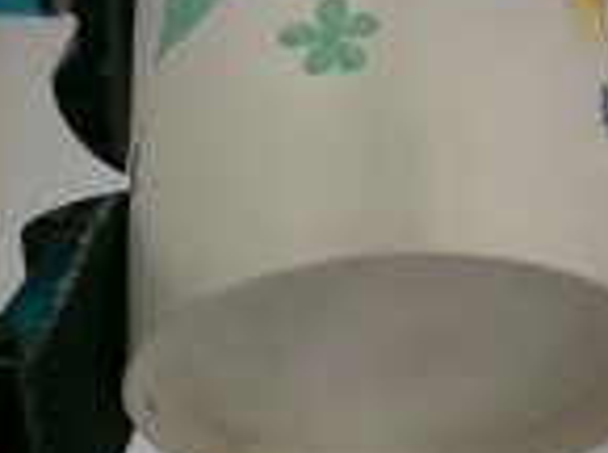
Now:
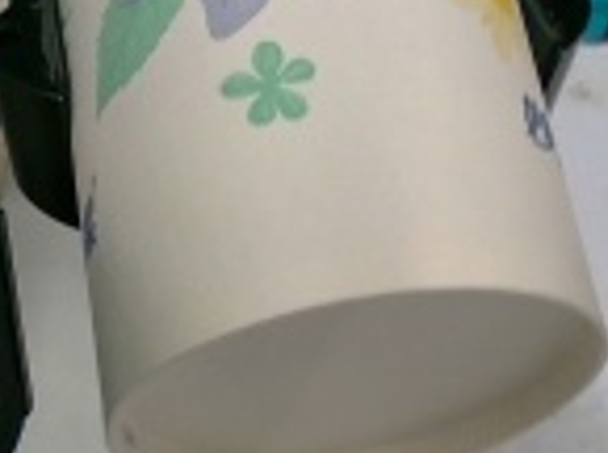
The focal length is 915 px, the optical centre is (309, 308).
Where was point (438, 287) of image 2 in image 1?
moved
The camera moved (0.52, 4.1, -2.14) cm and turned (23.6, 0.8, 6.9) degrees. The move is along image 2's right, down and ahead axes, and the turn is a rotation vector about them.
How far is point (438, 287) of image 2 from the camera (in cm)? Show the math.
Match in image 1: it moved, so can't triangulate
Depth ≈ 8.9 cm
